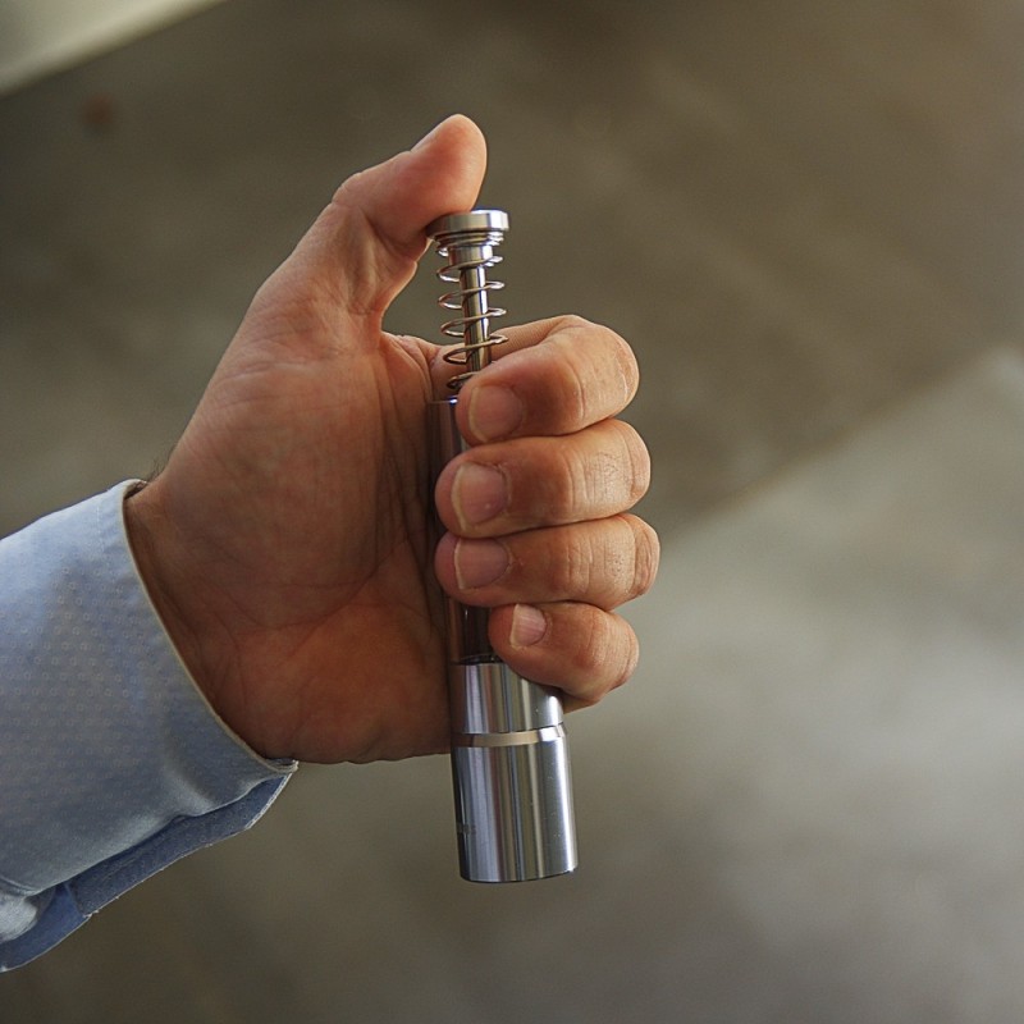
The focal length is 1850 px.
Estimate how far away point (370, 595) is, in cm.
48.4
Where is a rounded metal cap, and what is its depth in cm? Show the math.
Position in the image: (469, 223)
Edge pixels: (426, 229), (507, 218)
Size in pixels = sqrt((507 - 426)**2 + (229 - 218)**2) = 82 px
Physical size ~ 1.8 cm
Depth = focal length * physical size / size in pixels = 1850 * 1.8 / 82 = 40.6 cm
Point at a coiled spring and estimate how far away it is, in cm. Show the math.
Position in the image: (470, 286)
Edge pixels: (457, 391), (472, 210)
Size in pixels = sqrt((472 - 457)**2 + (391 - 210)**2) = 182 px
Physical size ~ 4.0 cm
Depth = focal length * physical size / size in pixels = 1850 * 4.0 / 182 = 40.7 cm
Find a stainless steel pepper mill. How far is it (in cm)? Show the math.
Position in the image: (479, 681)
Edge pixels: (458, 215), (515, 881)
Size in pixels = sqrt((515 - 458)**2 + (881 - 215)**2) = 668 px
Physical size ~ 14.8 cm
Depth = focal length * physical size / size in pixels = 1850 * 14.8 / 668 = 41.0 cm
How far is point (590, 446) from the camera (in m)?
0.447
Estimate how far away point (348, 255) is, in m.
0.453
